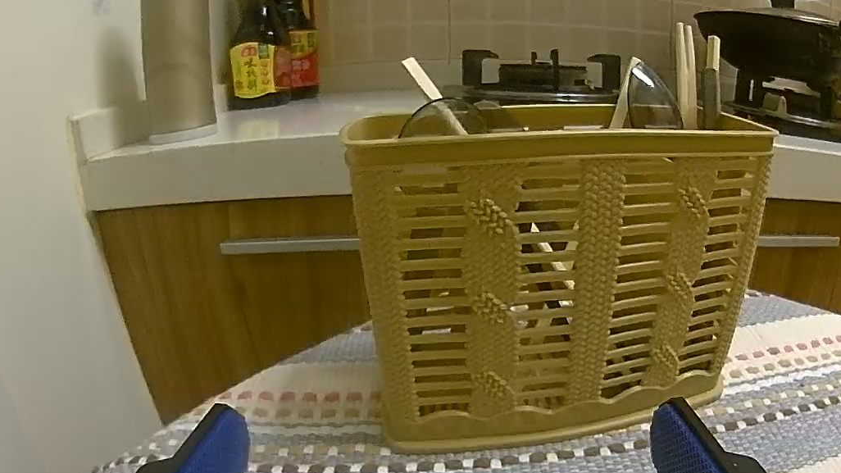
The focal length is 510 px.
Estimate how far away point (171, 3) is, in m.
0.361
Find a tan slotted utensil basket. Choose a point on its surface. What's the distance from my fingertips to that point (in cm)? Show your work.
Where the fingertips would meet: pixel (450, 400), depth ≈ 13.1 cm
Tan slotted utensil basket: pixel (507, 340), depth ≈ 20.3 cm
Ahead = object depth - fingertip depth = 20.3 - 13.1 = 7.2 cm
Right of the fingertips ≈ 2.3 cm
Down from the fingertips ≈ -0.6 cm
Straight-line distance = √(ahead² + right² + down²) = √(7.2² + 2.3² + (-0.6)²) = 7.6 cm
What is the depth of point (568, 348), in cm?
20.7
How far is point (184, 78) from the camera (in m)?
0.394
